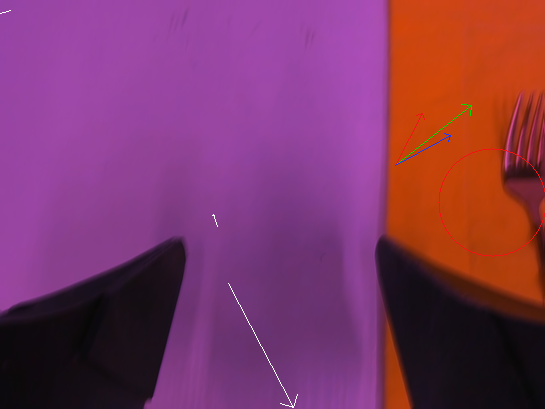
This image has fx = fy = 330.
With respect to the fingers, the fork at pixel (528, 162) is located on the right.
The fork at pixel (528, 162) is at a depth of nineteen centimetres.
